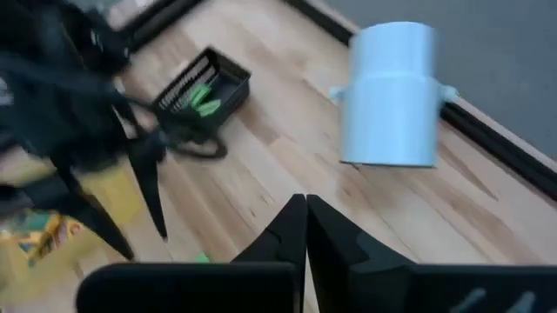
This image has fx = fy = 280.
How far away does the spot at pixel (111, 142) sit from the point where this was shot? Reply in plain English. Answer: 203 millimeters.
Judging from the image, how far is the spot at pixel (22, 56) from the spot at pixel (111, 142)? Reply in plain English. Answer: Around 80 millimeters, point to point.
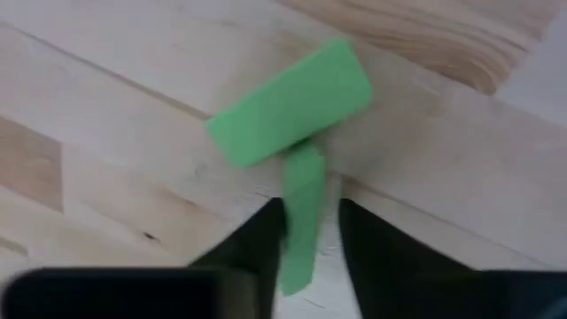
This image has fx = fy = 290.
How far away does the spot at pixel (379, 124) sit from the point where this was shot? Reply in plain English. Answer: 95 millimeters.
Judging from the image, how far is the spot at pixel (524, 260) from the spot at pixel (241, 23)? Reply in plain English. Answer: Around 131 millimeters, point to point.
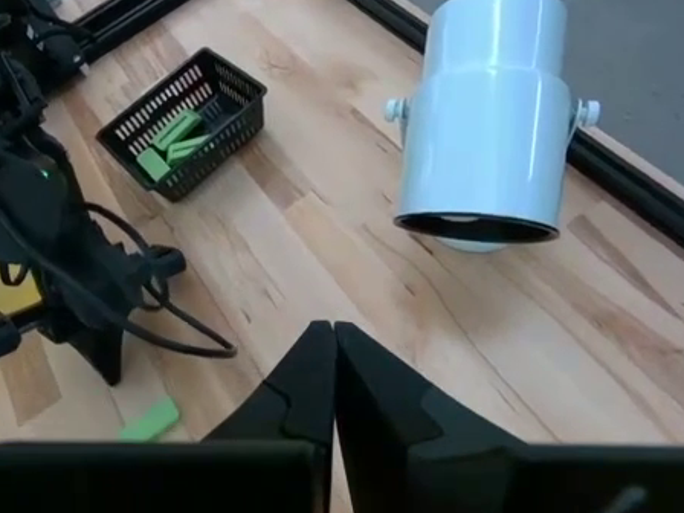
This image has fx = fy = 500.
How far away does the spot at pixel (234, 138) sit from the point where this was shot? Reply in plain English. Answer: 493 millimeters.
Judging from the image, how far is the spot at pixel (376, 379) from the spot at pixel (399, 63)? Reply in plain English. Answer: Around 525 millimeters, point to point.
